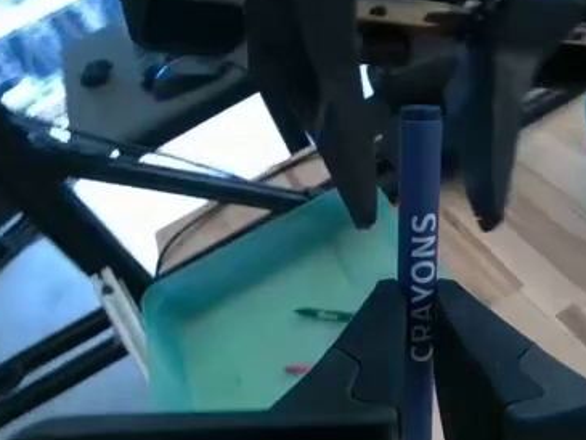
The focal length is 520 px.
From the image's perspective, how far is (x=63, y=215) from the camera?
0.47 m

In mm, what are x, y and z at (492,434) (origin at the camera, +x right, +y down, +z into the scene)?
(24, 26, 60)

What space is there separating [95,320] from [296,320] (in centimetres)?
24.1

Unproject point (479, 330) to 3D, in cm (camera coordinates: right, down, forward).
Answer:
(2.9, 1.7, 7.8)

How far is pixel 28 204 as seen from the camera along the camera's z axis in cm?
45.5

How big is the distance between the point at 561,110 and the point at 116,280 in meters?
0.53

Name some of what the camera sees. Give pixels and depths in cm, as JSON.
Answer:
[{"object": "crayon", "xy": [419, 264], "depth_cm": 9.6}]

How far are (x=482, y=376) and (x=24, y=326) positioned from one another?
7.850 feet

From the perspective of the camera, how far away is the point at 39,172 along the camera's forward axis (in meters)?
0.45

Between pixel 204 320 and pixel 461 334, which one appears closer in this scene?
pixel 461 334

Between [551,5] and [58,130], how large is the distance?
15.92 inches

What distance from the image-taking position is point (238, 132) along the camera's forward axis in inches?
32.75

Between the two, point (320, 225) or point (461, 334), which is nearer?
point (461, 334)

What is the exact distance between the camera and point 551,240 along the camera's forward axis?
0.46 meters

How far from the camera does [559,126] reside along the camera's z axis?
566 mm

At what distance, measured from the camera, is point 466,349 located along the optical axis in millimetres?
72

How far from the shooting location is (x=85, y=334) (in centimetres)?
61.1

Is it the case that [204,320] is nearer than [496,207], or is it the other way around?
[496,207]
